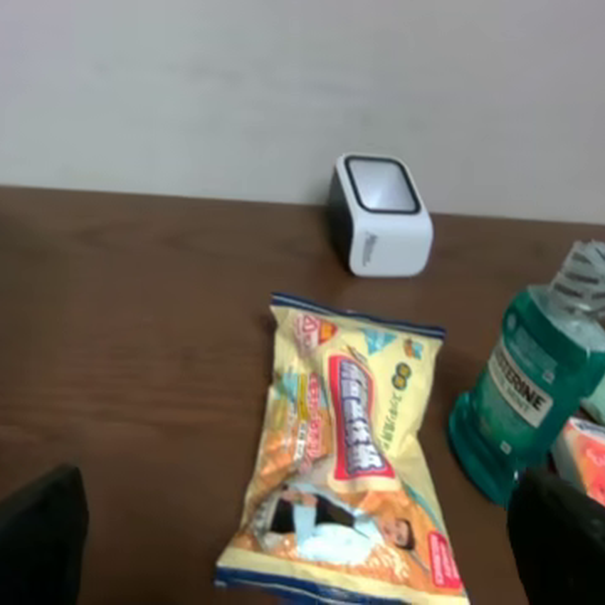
1. How far forward along the gripper's pointing direction does the bottle sit relative to the gripper's fingertips?
191 mm
2. In order to align with the white label at pixel 528,400, should the arm translate left or right?
Right
3. 100 mm forward along the gripper axis — would that still leave it short of the white label at pixel 528,400? (Y/N)
Y
4. Is the bottle further left than the gripper is? (Y/N)
N
